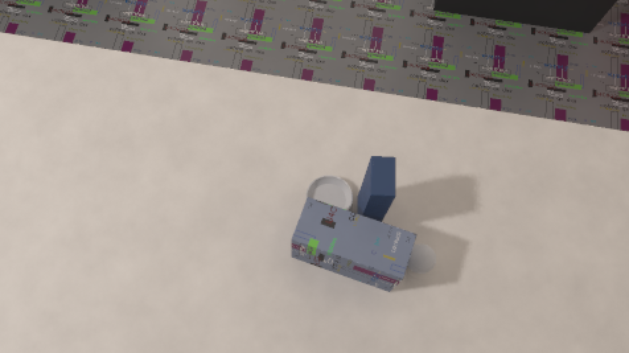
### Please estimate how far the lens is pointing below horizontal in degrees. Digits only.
67

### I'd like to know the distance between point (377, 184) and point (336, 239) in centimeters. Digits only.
9.0

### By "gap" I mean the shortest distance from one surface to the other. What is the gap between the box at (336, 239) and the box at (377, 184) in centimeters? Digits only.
1.1

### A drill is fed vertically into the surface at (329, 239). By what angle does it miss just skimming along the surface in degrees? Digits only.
90

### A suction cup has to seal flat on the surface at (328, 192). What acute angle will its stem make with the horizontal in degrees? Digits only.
90

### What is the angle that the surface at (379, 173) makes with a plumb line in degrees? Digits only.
90

